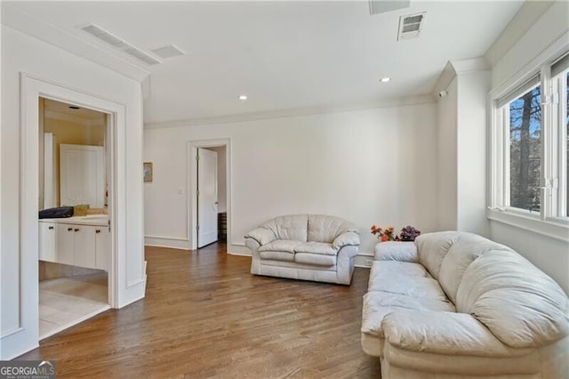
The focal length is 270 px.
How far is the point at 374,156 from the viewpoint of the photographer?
170 inches

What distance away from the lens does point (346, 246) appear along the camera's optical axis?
362 cm

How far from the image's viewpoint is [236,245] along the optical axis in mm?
5188

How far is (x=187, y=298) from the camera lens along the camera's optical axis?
3.20 meters

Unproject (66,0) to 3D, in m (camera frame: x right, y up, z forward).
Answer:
(-1.56, 1.35, 1.93)

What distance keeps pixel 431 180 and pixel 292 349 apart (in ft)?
10.5

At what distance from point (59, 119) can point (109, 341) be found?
4332mm

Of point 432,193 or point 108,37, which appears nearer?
point 108,37

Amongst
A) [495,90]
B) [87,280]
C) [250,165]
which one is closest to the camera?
[495,90]

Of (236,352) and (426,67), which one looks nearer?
(236,352)

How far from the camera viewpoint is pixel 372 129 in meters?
4.33

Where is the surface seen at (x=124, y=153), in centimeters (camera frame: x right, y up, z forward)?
(-177, 40, 299)

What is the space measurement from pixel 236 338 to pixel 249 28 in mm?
2650

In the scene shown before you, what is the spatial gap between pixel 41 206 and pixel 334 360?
4.75m

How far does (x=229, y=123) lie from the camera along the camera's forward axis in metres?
5.19

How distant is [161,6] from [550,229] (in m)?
3.19

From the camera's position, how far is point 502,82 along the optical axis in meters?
2.55

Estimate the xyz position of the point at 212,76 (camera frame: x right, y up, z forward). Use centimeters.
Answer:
(-87, 138, 331)

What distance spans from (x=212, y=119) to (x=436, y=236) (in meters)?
4.30

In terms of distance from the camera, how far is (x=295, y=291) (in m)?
3.45

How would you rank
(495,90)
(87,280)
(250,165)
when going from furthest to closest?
(250,165), (87,280), (495,90)

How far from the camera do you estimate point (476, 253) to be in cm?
207
